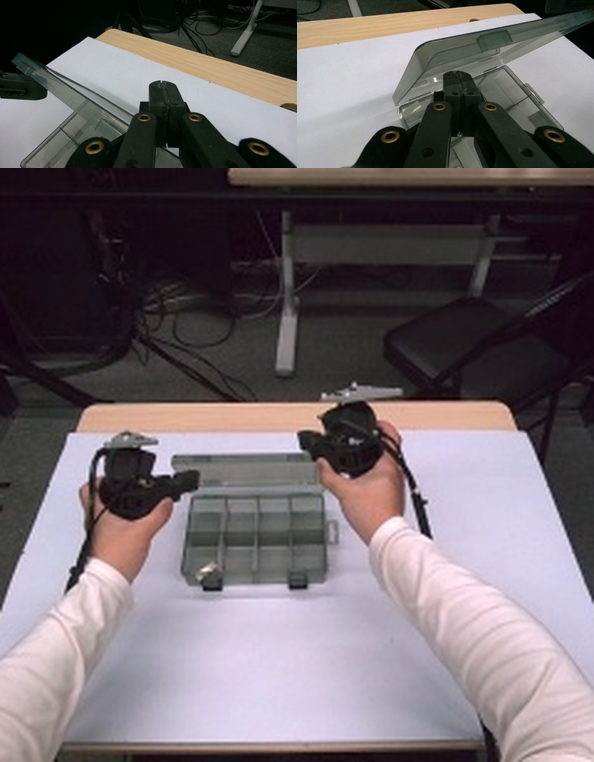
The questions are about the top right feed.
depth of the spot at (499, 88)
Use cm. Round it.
24 centimetres
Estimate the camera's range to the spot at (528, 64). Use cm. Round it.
35 centimetres
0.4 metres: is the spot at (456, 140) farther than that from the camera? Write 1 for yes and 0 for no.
0
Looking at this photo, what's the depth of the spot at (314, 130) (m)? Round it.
0.18 metres
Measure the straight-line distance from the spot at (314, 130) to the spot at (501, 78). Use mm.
274 millimetres
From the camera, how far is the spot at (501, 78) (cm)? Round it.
26 centimetres
